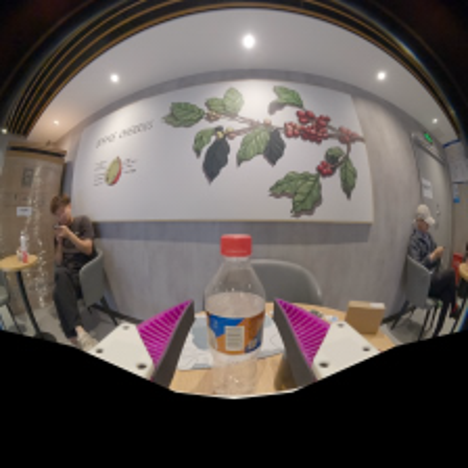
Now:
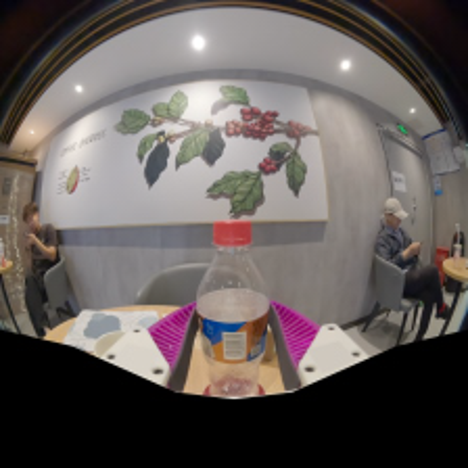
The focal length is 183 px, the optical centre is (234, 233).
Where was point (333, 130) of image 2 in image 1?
[375, 137]
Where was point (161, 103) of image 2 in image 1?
[215, 98]
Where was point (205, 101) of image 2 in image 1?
[260, 100]
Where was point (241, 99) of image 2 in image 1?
[295, 101]
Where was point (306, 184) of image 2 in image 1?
[356, 188]
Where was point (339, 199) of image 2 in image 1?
[381, 203]
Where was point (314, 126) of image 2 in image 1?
[360, 133]
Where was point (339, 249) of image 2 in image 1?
[380, 250]
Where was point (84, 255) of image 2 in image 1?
[127, 250]
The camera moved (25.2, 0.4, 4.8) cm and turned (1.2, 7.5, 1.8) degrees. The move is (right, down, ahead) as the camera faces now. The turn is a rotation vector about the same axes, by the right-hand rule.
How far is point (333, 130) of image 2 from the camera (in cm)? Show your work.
In image 1: (375, 137)
Lens distortion: too large to triangulate
Depth by eye ~ 123.6 cm
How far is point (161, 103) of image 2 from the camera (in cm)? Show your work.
In image 1: (215, 98)
Lens distortion: too large to triangulate
Depth by eye ~ 112.9 cm
